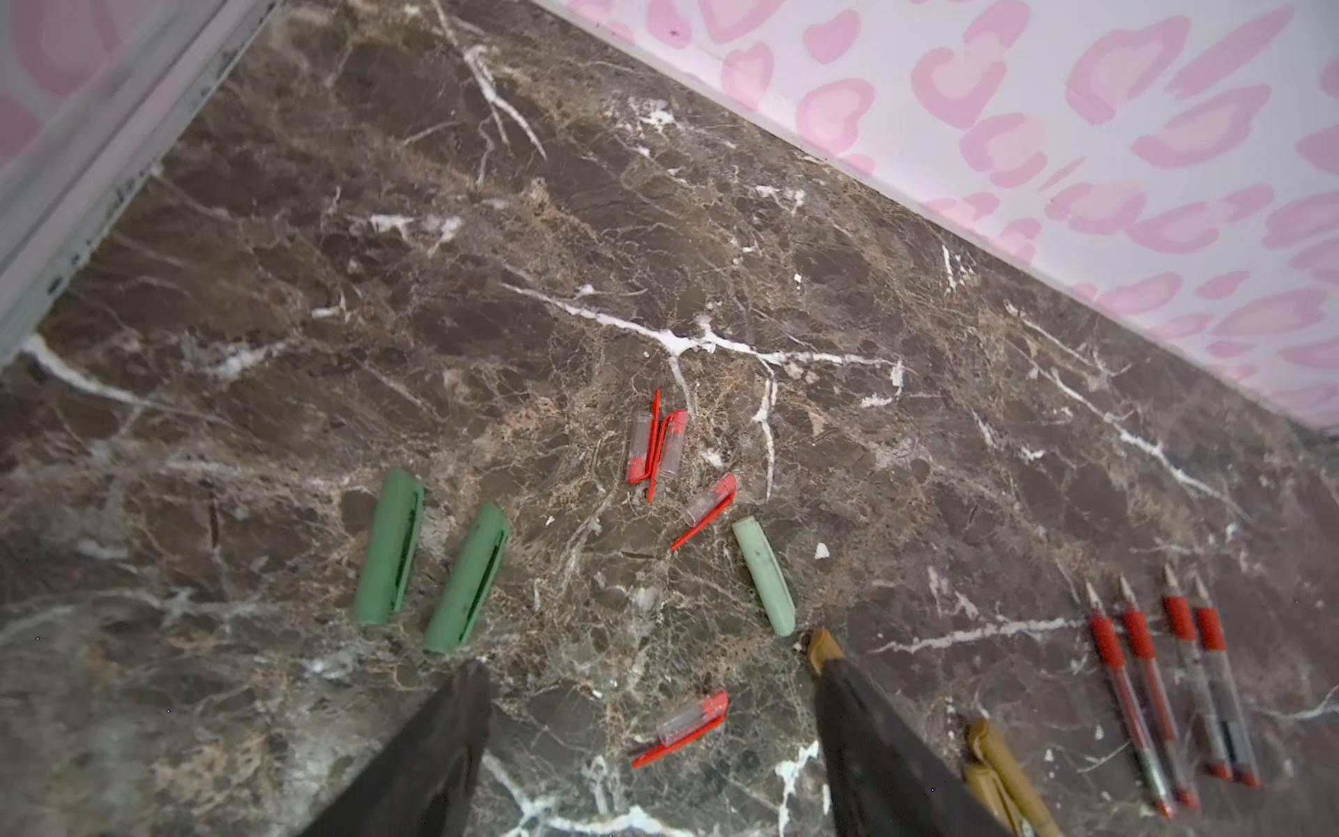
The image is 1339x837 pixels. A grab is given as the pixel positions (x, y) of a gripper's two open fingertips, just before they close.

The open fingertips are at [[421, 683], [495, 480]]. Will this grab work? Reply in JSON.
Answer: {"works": true}

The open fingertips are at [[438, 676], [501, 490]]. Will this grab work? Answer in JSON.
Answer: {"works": true}

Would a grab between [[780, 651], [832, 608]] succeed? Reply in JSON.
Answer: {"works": false, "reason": "slips"}

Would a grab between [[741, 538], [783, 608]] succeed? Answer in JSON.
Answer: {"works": false, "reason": "too_narrow"}

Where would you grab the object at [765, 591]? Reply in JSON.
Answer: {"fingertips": [[734, 590], [788, 558]]}

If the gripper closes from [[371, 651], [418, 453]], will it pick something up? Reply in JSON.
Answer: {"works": true}

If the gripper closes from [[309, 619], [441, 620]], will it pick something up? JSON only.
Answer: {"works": false, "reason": "blocked"}

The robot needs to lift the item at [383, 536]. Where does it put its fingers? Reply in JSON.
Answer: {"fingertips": [[356, 653], [418, 451]]}

